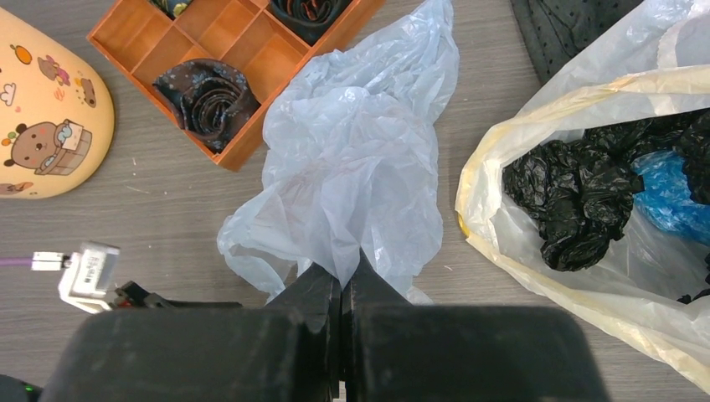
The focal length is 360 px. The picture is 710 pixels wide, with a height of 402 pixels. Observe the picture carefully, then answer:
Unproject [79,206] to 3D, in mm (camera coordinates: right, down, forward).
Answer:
(-376, 1, 498)

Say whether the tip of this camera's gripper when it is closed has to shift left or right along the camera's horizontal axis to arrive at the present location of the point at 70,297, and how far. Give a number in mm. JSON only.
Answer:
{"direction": "left", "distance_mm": 207}

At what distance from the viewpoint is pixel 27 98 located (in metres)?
0.372

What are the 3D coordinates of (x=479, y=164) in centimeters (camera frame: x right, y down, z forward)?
(13.6, -4.3, 38.1)

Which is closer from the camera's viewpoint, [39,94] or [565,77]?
[565,77]

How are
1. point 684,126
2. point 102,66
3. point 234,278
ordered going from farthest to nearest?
1. point 102,66
2. point 234,278
3. point 684,126

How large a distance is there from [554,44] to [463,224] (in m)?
0.220

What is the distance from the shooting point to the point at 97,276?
27.9cm

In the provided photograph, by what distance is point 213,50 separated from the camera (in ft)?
1.581

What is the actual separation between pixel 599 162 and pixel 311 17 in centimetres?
35.0

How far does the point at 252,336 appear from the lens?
0.107 ft

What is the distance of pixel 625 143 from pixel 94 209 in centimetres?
63.4

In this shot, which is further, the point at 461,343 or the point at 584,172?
the point at 584,172

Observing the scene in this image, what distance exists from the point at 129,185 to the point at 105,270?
0.804ft

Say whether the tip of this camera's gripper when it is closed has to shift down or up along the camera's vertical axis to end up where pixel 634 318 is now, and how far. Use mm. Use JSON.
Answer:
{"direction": "down", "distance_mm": 77}

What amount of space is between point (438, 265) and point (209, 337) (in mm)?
402

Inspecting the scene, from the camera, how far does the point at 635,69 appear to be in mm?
272

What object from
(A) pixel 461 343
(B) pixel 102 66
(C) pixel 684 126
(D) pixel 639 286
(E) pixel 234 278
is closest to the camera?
(A) pixel 461 343

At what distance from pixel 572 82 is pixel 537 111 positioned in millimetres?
65

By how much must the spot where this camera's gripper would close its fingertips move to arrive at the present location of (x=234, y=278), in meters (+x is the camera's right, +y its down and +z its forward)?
(-0.143, 0.073, 0.303)

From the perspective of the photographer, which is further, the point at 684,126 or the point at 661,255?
the point at 661,255

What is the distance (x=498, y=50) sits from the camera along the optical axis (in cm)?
42.7

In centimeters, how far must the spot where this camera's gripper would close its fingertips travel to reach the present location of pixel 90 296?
24.0

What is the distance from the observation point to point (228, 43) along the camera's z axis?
47.9 cm

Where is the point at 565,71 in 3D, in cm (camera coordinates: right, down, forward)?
(19.4, -12.1, 32.3)

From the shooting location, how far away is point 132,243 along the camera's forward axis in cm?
48.0

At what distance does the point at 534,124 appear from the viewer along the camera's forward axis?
0.312 meters
